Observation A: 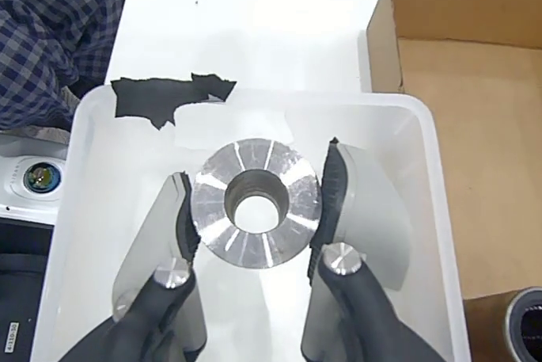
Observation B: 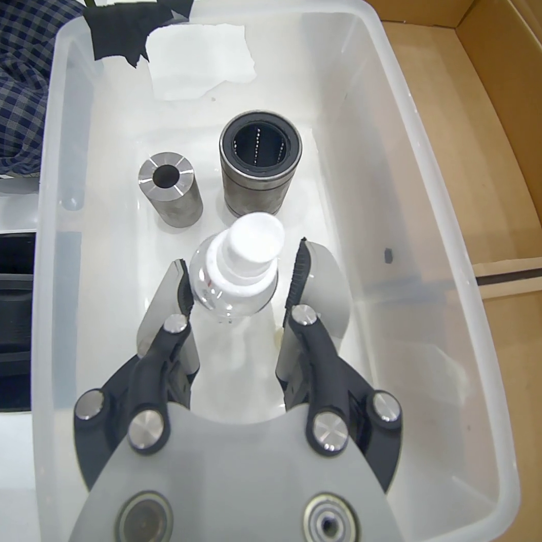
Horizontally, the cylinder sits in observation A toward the right.
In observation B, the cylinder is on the left.
